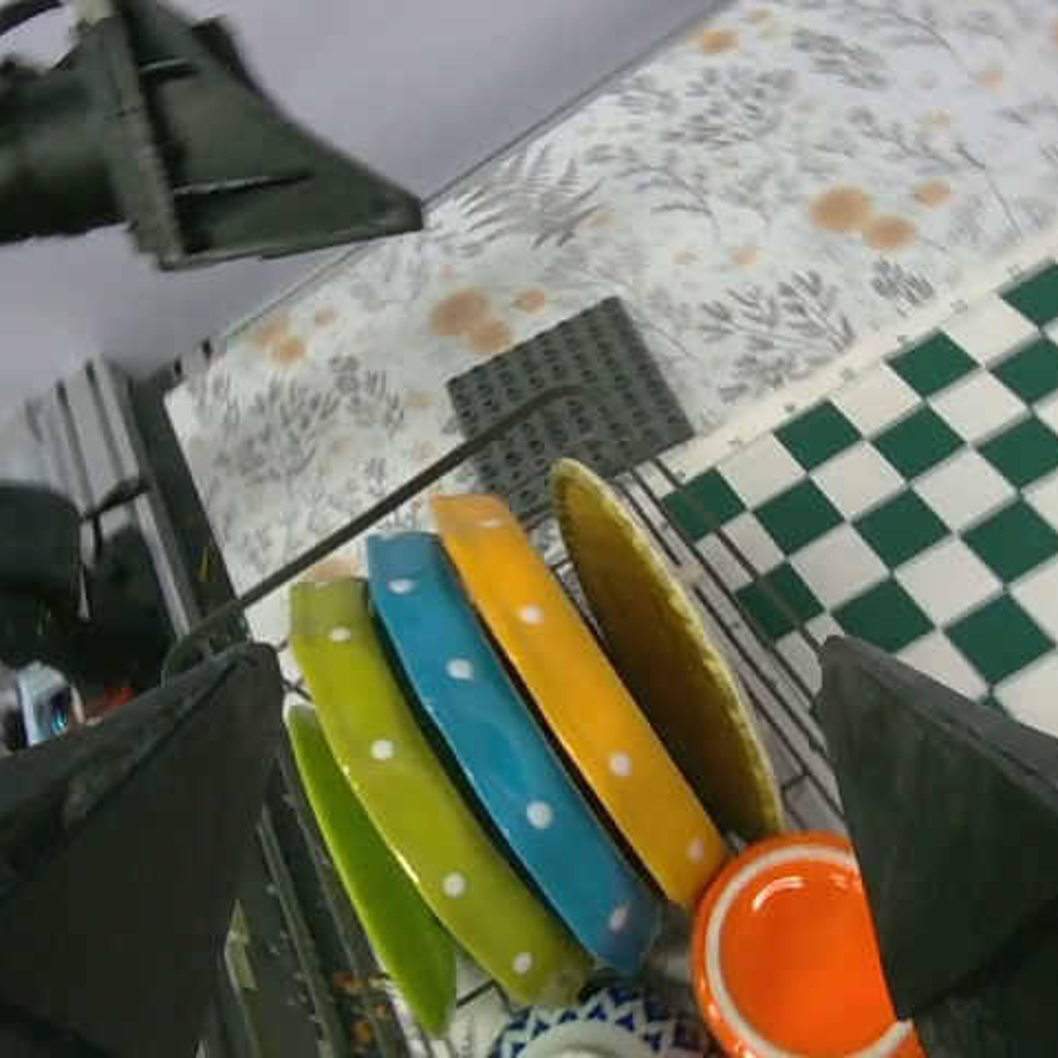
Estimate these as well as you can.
**Question:** With x growing to the right, is centre_x minus the orange cup at (787, 959)'s x less than zero?
**Answer:** Yes

**Question:** With the camera turning leftward, would whatever is at the centre of the current view leave the shot later or earlier than the orange cup at (787, 959)?
**Answer:** Later

